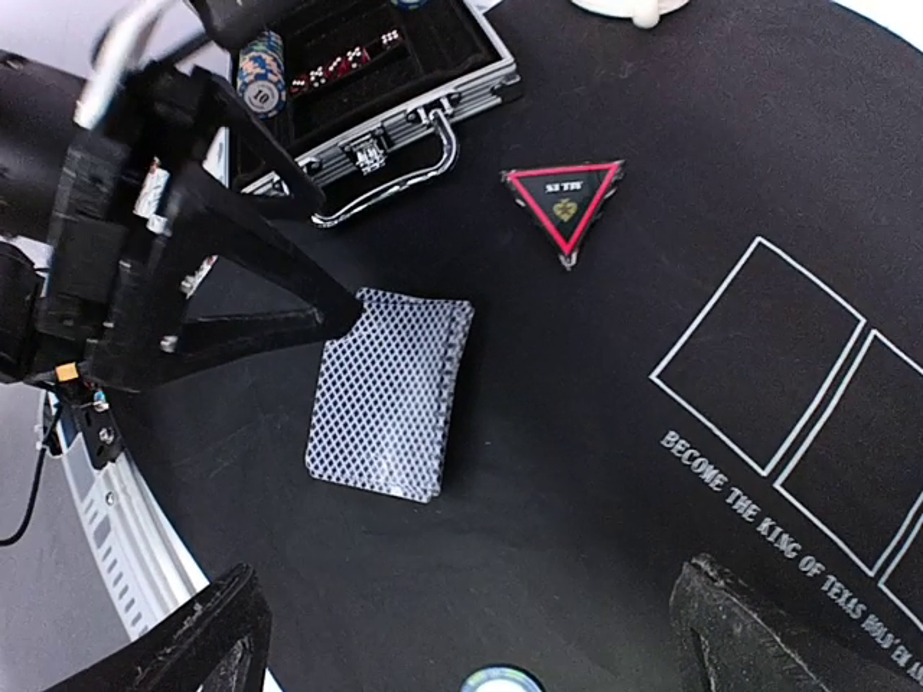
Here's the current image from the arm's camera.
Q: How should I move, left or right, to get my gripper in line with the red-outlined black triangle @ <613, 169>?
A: Right.
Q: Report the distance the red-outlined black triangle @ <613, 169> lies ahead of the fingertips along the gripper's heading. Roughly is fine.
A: 0.19 metres.
